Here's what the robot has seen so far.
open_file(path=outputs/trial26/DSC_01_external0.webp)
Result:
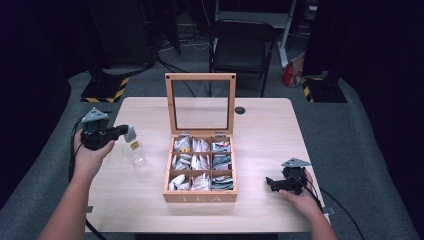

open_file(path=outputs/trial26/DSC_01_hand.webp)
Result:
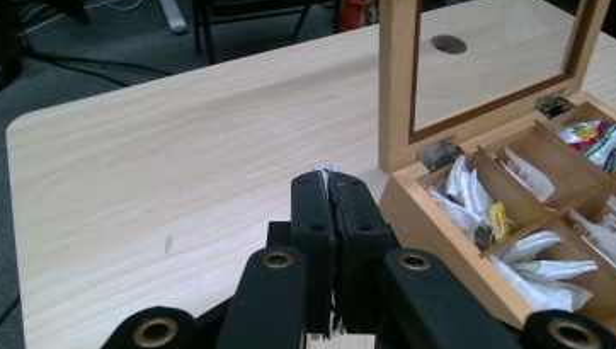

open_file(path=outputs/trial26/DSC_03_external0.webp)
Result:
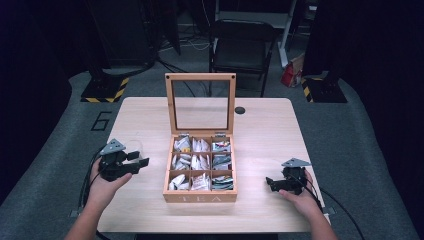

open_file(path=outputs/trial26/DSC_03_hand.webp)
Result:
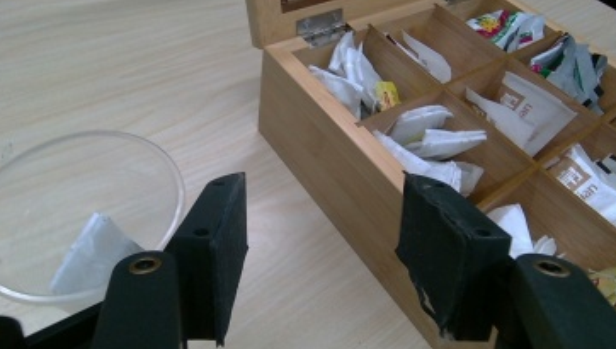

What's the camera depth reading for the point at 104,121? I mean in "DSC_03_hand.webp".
Approximately 11 in
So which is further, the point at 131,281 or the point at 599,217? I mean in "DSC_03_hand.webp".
The point at 599,217
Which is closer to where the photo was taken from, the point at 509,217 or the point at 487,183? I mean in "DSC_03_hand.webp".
The point at 509,217
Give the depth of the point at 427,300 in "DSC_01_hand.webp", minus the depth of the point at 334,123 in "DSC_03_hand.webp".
-5 in
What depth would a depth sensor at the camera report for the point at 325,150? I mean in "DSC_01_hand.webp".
Approximately 15 in
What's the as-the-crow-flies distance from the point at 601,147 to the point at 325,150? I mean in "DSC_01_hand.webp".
Approximately 10 in
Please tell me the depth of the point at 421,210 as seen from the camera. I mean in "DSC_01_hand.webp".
Approximately 10 in
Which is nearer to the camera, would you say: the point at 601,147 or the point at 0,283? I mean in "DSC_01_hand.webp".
The point at 601,147
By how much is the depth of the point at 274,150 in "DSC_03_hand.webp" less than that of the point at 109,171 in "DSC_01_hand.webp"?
3 in
